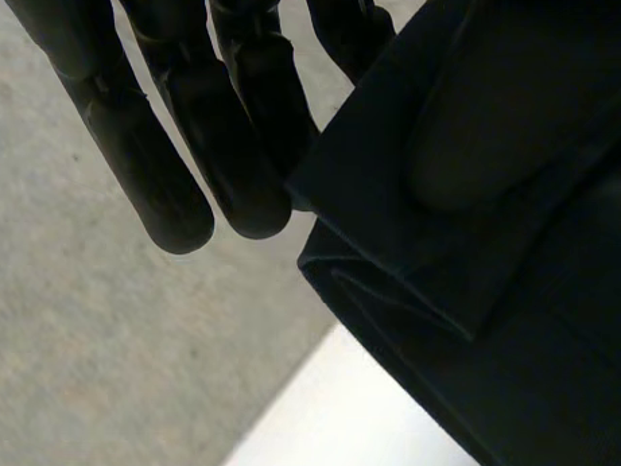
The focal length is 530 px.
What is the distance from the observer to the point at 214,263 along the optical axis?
0.559m

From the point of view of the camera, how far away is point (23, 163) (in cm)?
51.0

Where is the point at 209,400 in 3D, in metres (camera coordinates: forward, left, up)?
(0.550, 0.105, -0.175)

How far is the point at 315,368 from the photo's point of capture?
0.540 metres

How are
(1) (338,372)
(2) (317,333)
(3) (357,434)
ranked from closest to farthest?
(3) (357,434), (1) (338,372), (2) (317,333)

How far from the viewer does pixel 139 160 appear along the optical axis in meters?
0.130

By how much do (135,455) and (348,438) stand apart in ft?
0.857

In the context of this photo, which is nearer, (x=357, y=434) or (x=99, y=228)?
(x=357, y=434)

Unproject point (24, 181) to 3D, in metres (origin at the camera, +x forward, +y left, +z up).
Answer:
(0.510, 0.273, 0.050)

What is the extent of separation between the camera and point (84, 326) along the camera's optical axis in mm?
519

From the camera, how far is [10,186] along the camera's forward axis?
0.506 m

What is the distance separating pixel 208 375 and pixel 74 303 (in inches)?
5.92

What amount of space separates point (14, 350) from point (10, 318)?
0.031m

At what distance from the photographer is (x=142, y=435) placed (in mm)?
530

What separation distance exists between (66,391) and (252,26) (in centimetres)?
47.5

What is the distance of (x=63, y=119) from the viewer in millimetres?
523

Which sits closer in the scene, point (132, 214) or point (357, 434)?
point (357, 434)

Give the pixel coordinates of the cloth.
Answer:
[589,253]
